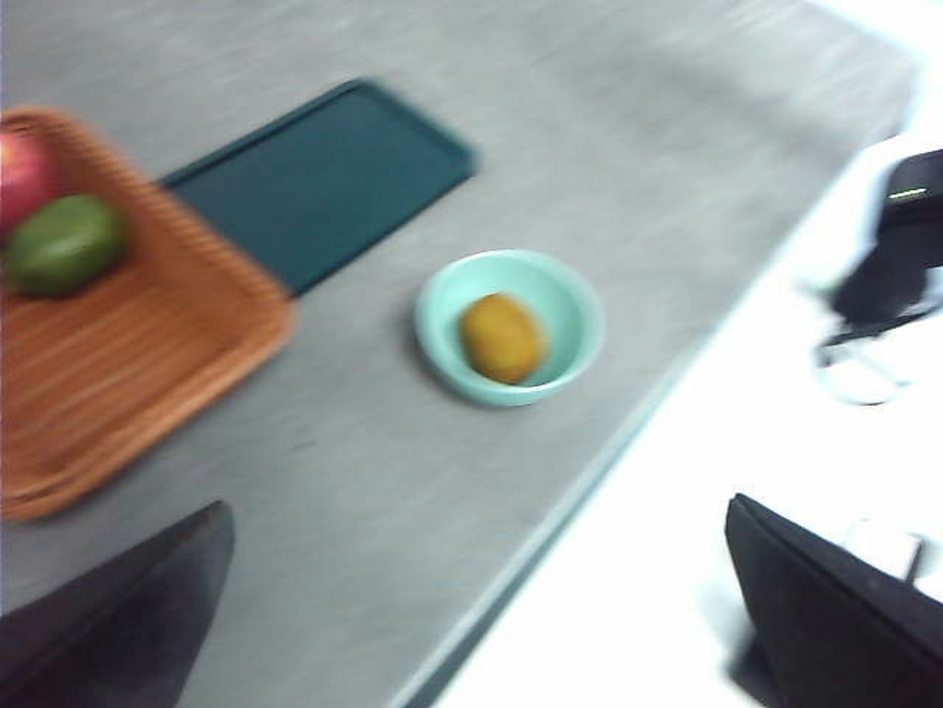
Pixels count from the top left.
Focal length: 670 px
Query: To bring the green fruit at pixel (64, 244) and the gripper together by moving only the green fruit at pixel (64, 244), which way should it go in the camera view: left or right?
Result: Right
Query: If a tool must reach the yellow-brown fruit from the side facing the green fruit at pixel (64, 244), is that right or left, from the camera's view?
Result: Left
